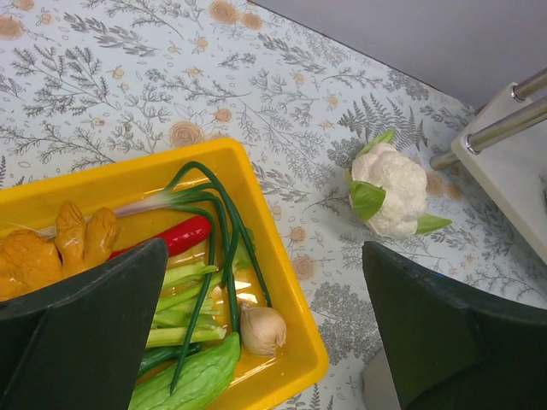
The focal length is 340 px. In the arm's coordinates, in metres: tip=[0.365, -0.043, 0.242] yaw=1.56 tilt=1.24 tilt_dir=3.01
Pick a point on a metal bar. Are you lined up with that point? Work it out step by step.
Metal bar: at (532, 114)
Where the gripper would land if it went straight down: (194, 290)
Error right in the picture ≈ 0.338 m
Error up in the picture ≈ 0.194 m
Picture right, in the arm's axes = (cos(yaw), sin(yaw)) = (cos(1.56), sin(1.56)) = (0.011, 1.000)
Picture up, in the arm's axes = (-sin(yaw), cos(yaw)) = (-1.000, 0.011)
Move = error right * picture right + error up * picture up = 0.338 * (0.011, 1.000) + 0.194 * (-1.000, 0.011) = (-0.190, 0.340) m
Goal = tip + move = (0.365, -0.043) + (-0.190, 0.340) = (0.175, 0.297) m
Length of the move = sqrt((-0.190)^2 + 0.340^2) = 0.389 m
Lined up (within 0.02 m)? 0.389 >= 0.02, so no
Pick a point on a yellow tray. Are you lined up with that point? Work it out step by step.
Yellow tray: at (265, 382)
Where the gripper would land if it went straight down: (194, 290)
Error right in the picture ≈ 0.069 m
Error up in the picture ≈ -0.081 m
Picture right, in the arm's axes = (cos(yaw), sin(yaw)) = (cos(1.56), sin(1.56)) = (0.011, 1.000)
Picture up, in the arm's axes = (-sin(yaw), cos(yaw)) = (-1.000, 0.011)
Move = error right * picture right + error up * picture up = 0.069 * (0.011, 1.000) + (-0.081) * (-1.000, 0.011) = (0.082, 0.068) m
Goal = tip + move = (0.365, -0.043) + (0.082, 0.068) = (0.447, 0.025) m
Length of the move = sqrt(0.082^2 + 0.068^2) = 0.107 m
Lined up (within 0.02 m)? 0.107 >= 0.02, so no
